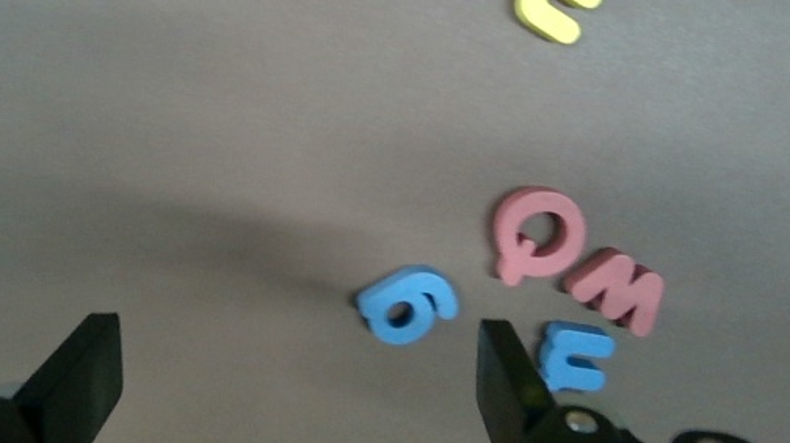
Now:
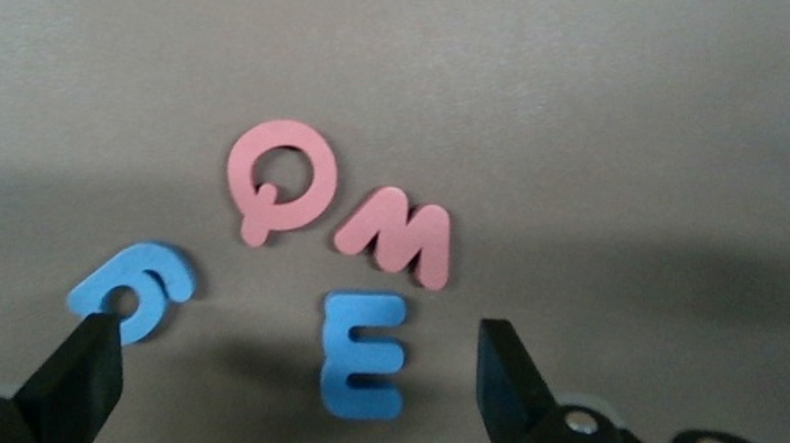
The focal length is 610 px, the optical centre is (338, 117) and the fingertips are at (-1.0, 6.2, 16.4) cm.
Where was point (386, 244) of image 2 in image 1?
[610, 298]
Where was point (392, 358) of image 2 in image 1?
[596, 380]
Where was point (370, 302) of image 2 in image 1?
[588, 339]
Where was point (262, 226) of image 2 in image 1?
[519, 271]
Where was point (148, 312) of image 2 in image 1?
[420, 324]
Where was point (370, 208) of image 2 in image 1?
[604, 269]
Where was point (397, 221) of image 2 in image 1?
[622, 281]
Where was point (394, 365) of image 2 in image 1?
[596, 385]
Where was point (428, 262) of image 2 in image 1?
[640, 315]
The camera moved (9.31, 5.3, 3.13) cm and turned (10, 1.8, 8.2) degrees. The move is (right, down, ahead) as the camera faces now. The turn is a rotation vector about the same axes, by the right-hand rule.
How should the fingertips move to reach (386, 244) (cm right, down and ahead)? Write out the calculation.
In image 1: (610, 298)
Lens distortion: small
Without the rotation = (610, 298) rotated by (-10, -1.8, -8.2) degrees = (636, 375)
Shift in x = 636 - 386 = 250 px
Pixels from centre = 636 - 338 = 298 px
Depth = (focal length * move right - pixels from centre * move ahead) / shift = (610 * 9.31 - 298 * 3.13) / 250 = (5679.1 - 932.74) / 250 = 4746.36 / 250 = 19.0 cm
Right of the camera = (x - centre x) * depth / focal length = (386 - 338) * 19.0 / 610 = 1.5 cm
Down from the camera = (y - centre y) * depth / focal length = (244 - 117) * 19.0 / 610 = 4.0 cm
From the fingertips = (right, down, depth) - fingertips = (1.5, 4.0, 19.0) - (-1.0, 6.2, 16.4) = (2.5, -2.2, 2.6) cm
Between the fingers? no
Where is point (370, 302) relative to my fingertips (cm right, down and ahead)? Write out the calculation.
In image 1: (588, 339)
Lens distortion: small
Without the rotation = (588, 339) rotated by (-10, -1.8, -8.2) degrees = (623, 424)
Shift in x = 623 - 370 = 253 px
Pixels from centre = 623 - 338 = 285 px
Depth = (focal length * move right - pixels from centre * move ahead) / shift = (610 * 9.31 - 285 * 3.13) / 253 = (5679.1 - 892.05) / 253 = 4787.05 / 253 = 18.9 cm
Right of the camera = (x - centre x) * depth / focal length = (370 - 338) * 18.9 / 610 = 1.0 cm
Down from the camera = (y - centre y) * depth / focal length = (302 - 117) * 18.9 / 610 = 5.7 cm
From the fingertips = (right, down, depth) - fingertips = (1.0, 5.7, 18.9) - (-1.0, 6.2, 16.4) = (2.0, -0.5, 2.5) cm
Between the fingers? no
